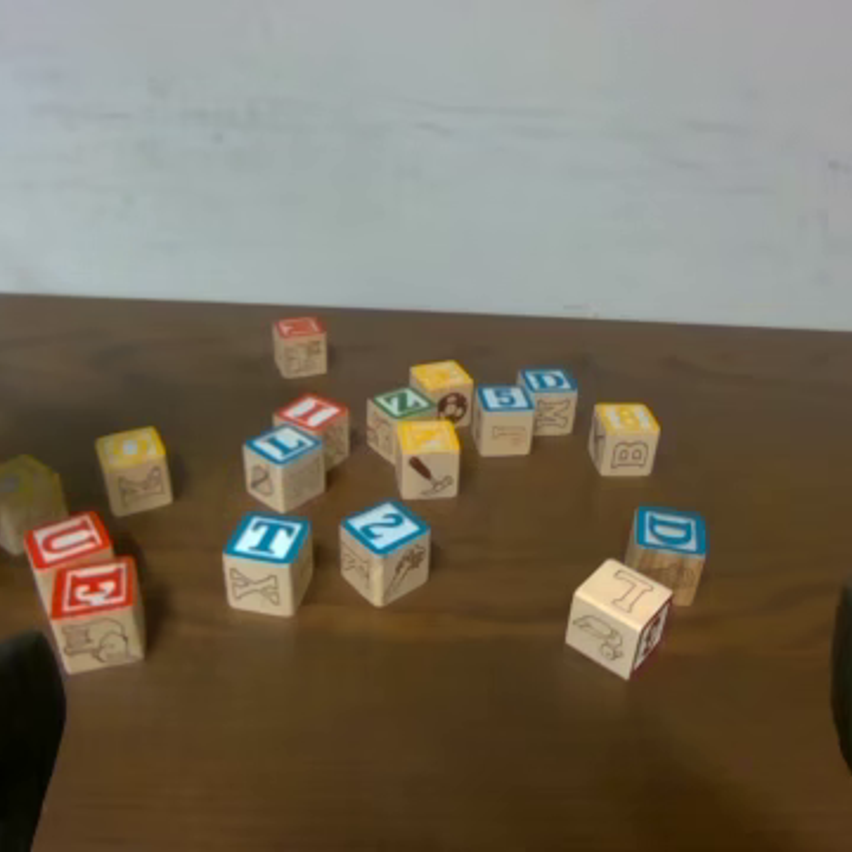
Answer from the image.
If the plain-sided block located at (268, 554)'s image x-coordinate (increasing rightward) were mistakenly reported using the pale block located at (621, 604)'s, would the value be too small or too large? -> too large
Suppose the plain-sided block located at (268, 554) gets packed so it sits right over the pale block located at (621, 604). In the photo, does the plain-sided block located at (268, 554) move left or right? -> right
